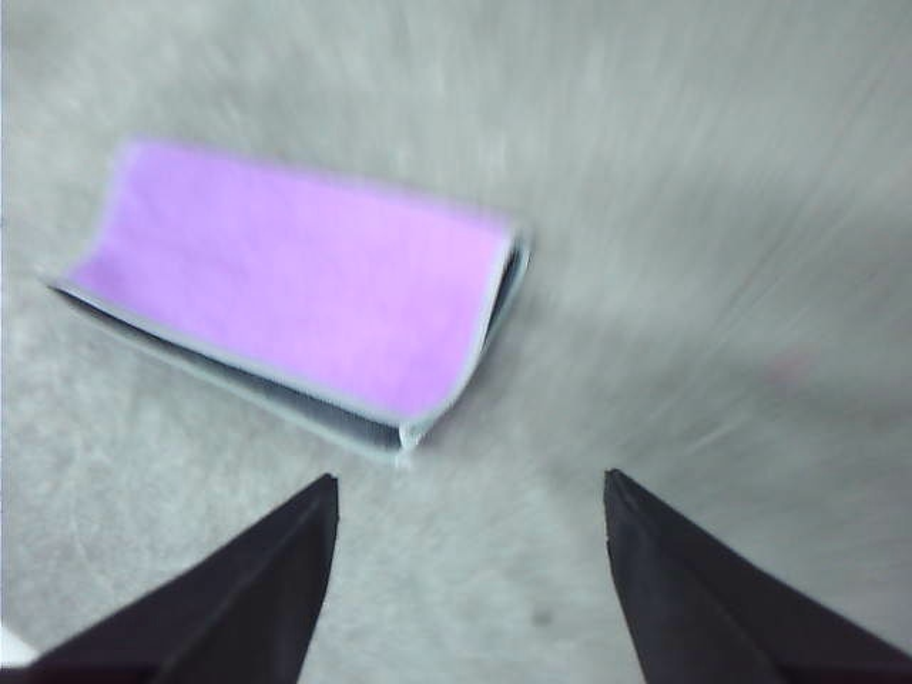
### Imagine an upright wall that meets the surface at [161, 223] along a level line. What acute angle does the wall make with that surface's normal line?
9 deg

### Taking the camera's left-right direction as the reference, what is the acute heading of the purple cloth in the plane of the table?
22 deg

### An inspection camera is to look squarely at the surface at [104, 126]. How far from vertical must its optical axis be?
0 deg

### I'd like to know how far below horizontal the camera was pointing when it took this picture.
64 deg

